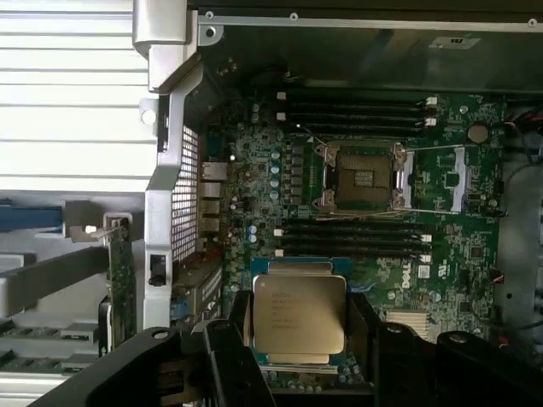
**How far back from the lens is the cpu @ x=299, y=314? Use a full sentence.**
Relative to the camera, the cpu @ x=299, y=314 sits at a depth of 14.3 cm.

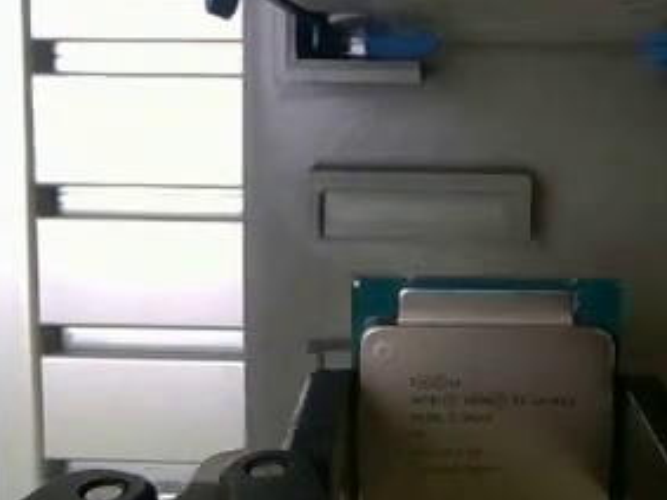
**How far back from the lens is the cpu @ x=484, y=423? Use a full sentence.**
Relative to the camera, the cpu @ x=484, y=423 sits at a depth of 14.8 cm.

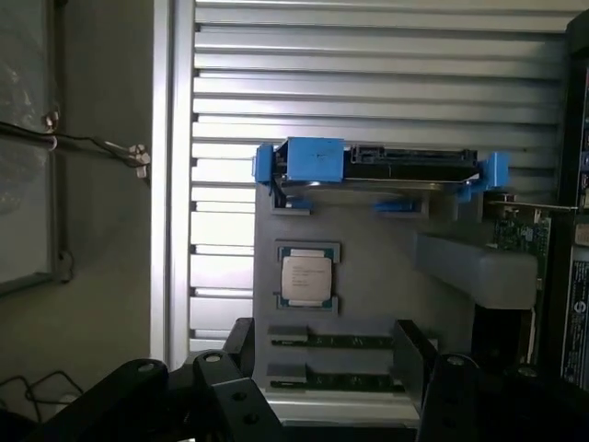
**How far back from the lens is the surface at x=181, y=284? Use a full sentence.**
Relative to the camera, the surface at x=181, y=284 sits at a depth of 33.5 cm.

